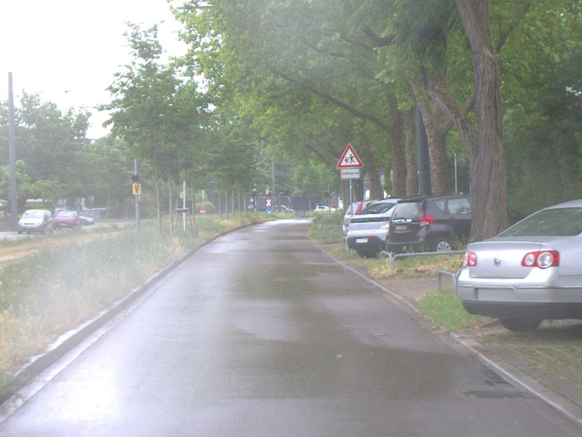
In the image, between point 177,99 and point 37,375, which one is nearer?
point 37,375

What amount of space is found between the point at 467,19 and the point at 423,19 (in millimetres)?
994

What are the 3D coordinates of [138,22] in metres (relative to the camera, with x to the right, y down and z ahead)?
(-4.78, -6.11, 47.77)

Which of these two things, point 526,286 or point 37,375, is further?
point 526,286

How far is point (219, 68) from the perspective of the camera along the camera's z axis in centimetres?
6008

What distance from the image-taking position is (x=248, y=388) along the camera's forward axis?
12659 millimetres

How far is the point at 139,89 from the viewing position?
1901 inches

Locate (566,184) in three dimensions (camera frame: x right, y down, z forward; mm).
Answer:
(8445, -1034, 46885)

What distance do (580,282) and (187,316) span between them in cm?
654

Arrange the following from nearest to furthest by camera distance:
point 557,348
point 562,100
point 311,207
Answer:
point 557,348 < point 562,100 < point 311,207

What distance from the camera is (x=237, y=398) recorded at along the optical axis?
12.2 meters

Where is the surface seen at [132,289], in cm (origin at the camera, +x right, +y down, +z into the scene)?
(-232, 103, 2238)

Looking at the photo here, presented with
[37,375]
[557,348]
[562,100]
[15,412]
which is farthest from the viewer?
[562,100]

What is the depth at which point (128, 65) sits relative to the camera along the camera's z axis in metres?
48.4

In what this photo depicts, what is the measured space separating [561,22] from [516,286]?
1246 inches

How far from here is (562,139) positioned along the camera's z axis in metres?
44.9

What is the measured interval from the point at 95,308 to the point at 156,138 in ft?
92.1

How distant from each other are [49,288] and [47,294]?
1.07 m

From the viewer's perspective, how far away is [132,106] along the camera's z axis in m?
48.3

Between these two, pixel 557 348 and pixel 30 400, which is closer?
pixel 30 400

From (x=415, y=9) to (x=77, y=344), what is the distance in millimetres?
19927

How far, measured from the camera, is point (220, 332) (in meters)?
18.4

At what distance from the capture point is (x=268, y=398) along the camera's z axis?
40.0 ft
